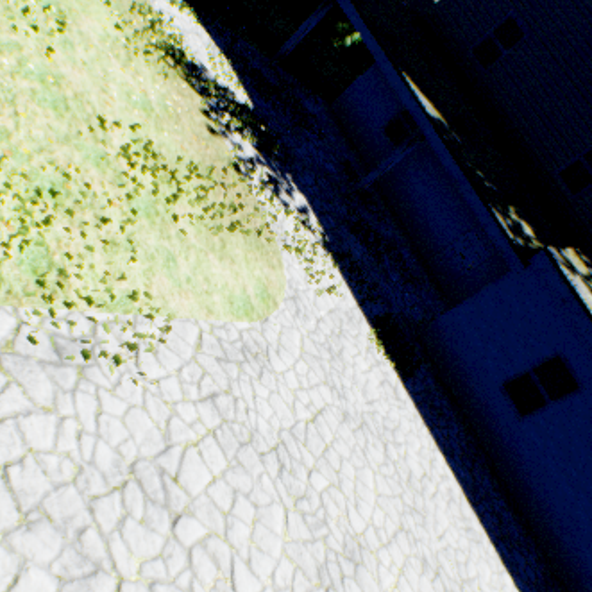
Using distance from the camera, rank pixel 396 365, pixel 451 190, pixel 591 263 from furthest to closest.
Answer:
pixel 451 190
pixel 591 263
pixel 396 365

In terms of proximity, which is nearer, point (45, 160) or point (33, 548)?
point (33, 548)

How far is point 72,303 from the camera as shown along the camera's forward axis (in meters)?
5.89

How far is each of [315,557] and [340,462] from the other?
1848mm

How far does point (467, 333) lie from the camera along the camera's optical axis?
546 inches

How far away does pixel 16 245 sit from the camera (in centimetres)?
581

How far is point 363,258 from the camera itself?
47.8ft

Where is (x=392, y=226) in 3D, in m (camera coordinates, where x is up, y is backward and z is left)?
(2.12, -18.94, -3.07)

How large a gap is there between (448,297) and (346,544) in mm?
13409

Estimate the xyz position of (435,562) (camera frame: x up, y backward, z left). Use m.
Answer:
(-4.12, -8.39, -2.16)

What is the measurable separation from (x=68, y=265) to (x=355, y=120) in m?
17.2

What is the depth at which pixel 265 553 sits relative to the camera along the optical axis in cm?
577

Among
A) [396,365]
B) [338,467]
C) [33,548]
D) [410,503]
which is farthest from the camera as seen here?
[396,365]

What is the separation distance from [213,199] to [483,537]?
785 cm

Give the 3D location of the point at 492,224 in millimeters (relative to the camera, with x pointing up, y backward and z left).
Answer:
(1573, -13778, -4545)

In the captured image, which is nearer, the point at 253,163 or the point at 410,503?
the point at 410,503

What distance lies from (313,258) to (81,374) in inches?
281

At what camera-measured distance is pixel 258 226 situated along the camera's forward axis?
10.7 metres

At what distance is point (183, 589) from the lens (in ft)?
15.6

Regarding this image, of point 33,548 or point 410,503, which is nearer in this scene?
point 33,548

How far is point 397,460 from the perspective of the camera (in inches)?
372

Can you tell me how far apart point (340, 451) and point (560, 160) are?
13.6 meters

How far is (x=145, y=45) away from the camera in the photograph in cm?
1153
